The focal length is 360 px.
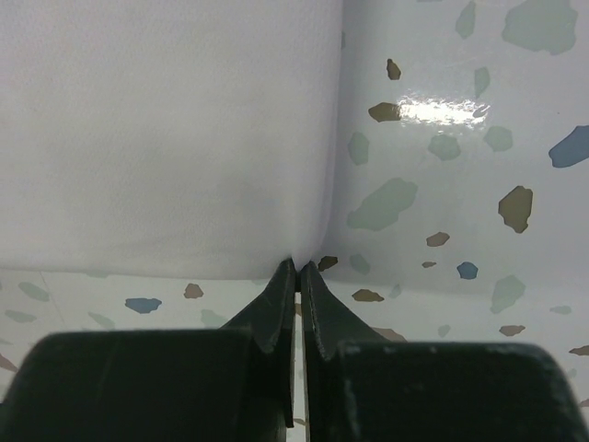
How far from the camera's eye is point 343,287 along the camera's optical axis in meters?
0.155

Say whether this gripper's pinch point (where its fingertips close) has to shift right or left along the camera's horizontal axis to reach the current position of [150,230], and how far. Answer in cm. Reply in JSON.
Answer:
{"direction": "left", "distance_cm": 5.9}

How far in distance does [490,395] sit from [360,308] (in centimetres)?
13.3

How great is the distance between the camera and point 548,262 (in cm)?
13.7

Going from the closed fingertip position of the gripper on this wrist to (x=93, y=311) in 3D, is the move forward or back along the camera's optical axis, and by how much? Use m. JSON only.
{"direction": "forward", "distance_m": 0.034}

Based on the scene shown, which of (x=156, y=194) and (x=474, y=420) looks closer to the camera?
(x=474, y=420)

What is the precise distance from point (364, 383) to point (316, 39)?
9.6cm

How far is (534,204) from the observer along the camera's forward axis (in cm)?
12.4

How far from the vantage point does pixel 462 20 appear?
0.315 ft

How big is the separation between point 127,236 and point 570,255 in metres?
0.172

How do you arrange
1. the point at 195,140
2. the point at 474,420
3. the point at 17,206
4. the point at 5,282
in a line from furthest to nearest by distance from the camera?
the point at 5,282 → the point at 17,206 → the point at 195,140 → the point at 474,420

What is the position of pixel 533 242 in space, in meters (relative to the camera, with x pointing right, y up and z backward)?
(0.086, -0.006, -0.133)

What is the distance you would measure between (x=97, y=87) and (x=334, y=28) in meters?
0.076

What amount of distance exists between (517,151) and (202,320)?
15.1cm

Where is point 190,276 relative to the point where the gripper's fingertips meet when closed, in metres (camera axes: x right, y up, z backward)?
(-0.048, -0.004, -0.009)

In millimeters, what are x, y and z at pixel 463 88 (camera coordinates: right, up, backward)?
(48, 41, -106)

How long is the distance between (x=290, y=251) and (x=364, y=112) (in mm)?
61

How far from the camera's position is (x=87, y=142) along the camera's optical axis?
0.125 metres

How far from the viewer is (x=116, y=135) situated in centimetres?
12.3

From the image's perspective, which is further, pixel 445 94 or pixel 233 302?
pixel 233 302

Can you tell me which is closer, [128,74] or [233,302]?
[128,74]

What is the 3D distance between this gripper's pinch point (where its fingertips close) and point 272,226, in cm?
2.3

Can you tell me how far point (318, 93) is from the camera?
10.9 centimetres

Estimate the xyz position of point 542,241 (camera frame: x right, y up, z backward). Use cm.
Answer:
(8.9, -0.6, -13.2)

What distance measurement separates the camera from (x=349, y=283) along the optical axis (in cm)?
15.4

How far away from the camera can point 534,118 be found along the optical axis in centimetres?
10.8

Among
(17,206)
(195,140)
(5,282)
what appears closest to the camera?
(195,140)
